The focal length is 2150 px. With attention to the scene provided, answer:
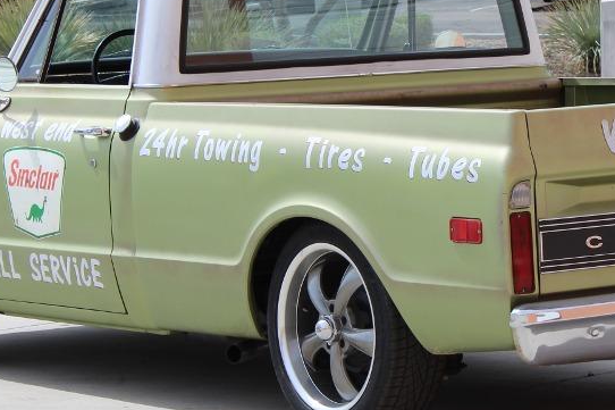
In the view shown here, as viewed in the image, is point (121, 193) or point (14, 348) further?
point (14, 348)

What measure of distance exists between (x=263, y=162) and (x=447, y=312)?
101cm

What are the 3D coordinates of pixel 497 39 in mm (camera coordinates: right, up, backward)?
(799, 696, -8988)

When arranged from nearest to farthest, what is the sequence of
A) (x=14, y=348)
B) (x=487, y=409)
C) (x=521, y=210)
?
(x=521, y=210), (x=487, y=409), (x=14, y=348)

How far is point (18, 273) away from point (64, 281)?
0.26 m

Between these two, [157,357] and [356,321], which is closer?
[356,321]

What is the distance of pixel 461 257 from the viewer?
673cm

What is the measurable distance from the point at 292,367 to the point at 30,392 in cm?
151

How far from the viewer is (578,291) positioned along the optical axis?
6.79 metres

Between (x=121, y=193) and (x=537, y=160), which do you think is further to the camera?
(x=121, y=193)

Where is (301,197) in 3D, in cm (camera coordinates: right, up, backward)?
(-2, 3, -729)

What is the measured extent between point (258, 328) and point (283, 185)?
0.56 m

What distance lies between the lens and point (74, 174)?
826cm

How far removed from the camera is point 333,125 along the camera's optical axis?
728 centimetres

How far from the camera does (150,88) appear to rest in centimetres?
809

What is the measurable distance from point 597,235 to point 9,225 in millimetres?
2746

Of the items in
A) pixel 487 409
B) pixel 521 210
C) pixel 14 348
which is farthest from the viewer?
pixel 14 348

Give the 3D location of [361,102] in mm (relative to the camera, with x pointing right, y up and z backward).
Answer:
(213, 404, -8491)

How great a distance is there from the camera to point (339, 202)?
715 centimetres

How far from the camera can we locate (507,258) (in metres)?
6.61

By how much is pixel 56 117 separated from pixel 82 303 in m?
0.74

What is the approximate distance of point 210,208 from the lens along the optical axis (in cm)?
767

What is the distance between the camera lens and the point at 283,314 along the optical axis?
294 inches
